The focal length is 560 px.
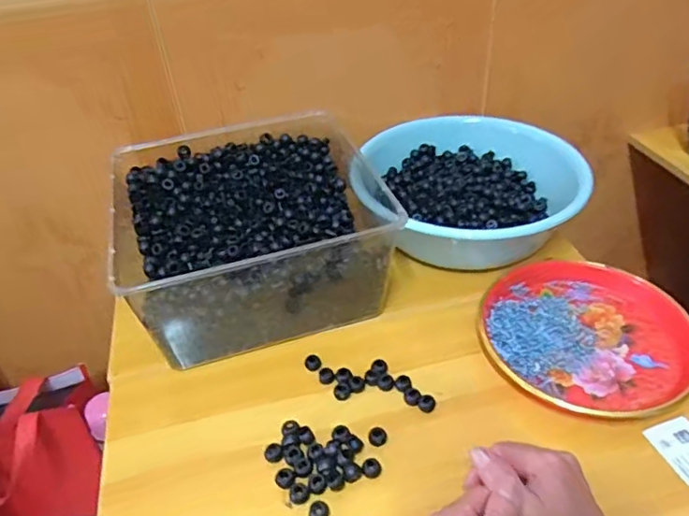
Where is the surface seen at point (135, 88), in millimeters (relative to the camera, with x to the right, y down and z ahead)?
(-269, -219, 721)

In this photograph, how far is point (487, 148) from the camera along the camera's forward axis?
82.7 centimetres

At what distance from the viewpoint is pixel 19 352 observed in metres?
0.880

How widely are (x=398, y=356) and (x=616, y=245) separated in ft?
1.983

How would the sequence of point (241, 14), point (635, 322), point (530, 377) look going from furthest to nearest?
1. point (241, 14)
2. point (635, 322)
3. point (530, 377)

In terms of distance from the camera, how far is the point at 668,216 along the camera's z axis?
138.6 cm

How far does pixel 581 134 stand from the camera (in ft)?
3.261

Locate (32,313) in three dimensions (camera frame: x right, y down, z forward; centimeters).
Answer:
(-48.1, 8.6, 86.3)

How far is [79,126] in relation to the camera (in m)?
0.748

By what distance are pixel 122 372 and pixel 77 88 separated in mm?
374

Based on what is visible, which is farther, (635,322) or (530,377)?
(635,322)

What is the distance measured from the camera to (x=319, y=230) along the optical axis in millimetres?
713

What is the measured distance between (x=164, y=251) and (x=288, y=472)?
0.304 metres

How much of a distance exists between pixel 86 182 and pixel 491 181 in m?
0.573

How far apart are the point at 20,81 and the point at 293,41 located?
0.352 metres

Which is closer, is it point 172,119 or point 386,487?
point 386,487

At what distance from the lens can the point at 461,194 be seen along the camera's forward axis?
30.20 inches

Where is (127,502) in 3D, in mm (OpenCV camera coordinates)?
(-191, 216, 495)

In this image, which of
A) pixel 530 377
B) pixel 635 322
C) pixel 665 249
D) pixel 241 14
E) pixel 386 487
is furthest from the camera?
pixel 665 249

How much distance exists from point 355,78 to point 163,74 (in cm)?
25.9

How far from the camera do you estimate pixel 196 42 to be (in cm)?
71.2

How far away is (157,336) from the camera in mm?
574

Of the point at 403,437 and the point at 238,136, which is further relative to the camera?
the point at 238,136
